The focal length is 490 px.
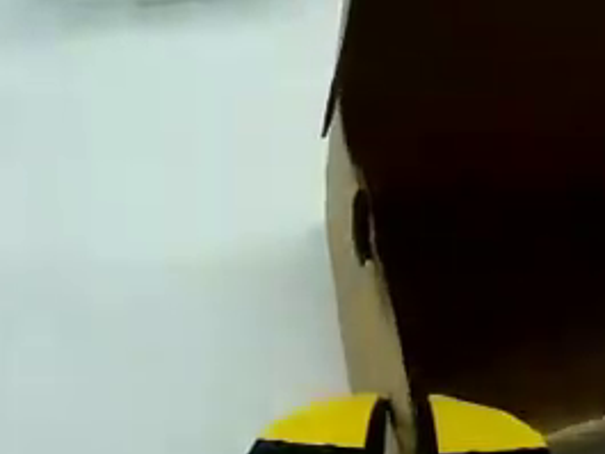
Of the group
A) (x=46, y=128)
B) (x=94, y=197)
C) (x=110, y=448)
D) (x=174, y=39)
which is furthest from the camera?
(x=174, y=39)

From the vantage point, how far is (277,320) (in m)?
0.232

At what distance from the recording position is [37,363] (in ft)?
0.686

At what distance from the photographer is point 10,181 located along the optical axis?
28.5cm

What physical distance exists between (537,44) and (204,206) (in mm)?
196

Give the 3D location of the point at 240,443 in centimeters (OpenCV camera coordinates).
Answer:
(-3.0, 9.3, 19.2)

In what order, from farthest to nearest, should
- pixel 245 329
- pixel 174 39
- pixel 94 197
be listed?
pixel 174 39
pixel 94 197
pixel 245 329

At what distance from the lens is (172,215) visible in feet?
0.890

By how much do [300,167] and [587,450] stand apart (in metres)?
0.228

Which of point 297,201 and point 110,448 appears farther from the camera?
point 297,201

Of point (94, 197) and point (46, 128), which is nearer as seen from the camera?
point (94, 197)

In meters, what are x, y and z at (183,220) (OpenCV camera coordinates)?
(-0.068, -0.003, 0.270)

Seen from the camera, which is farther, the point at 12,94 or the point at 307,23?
the point at 307,23

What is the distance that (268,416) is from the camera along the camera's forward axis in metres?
0.200

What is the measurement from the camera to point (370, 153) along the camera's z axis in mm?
222

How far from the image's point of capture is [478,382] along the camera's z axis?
202 millimetres

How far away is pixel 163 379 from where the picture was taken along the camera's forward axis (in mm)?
210

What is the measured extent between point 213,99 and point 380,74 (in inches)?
7.28

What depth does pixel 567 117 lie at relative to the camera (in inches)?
8.15

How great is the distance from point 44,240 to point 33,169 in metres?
0.066

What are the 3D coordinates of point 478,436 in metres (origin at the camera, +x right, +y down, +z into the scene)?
(0.033, 0.043, 0.085)

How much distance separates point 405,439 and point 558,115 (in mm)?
176

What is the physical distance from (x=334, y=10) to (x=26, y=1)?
0.379 metres
